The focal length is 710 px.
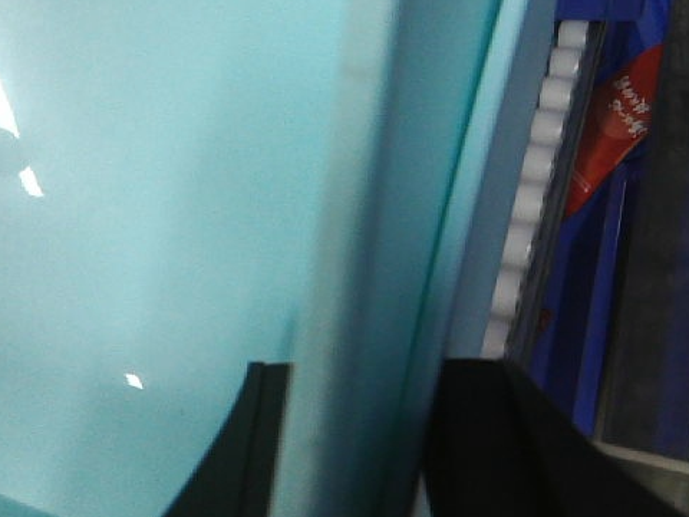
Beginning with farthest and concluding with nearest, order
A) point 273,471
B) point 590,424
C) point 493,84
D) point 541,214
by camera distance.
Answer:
point 541,214
point 590,424
point 493,84
point 273,471

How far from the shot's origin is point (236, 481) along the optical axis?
8.2 cm

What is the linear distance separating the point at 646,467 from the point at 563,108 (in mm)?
251

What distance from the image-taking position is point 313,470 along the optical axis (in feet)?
0.253

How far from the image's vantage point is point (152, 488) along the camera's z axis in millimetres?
205

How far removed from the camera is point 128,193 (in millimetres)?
197

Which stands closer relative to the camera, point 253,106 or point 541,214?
point 253,106

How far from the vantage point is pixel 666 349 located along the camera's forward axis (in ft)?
1.096

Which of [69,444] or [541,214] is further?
[541,214]

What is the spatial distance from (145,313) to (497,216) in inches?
4.04

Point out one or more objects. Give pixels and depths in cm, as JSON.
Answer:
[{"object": "bin", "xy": [132, 111], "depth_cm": 19.4}]

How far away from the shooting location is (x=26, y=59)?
207 mm

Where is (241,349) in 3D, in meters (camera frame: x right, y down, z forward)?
(-0.028, 0.024, 0.194)

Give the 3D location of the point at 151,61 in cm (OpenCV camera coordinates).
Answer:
(-5.2, -5.3, 19.1)

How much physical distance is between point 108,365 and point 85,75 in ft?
0.267

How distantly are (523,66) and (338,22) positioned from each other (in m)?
0.076

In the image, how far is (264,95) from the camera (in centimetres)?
18.3

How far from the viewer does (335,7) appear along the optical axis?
0.186 m
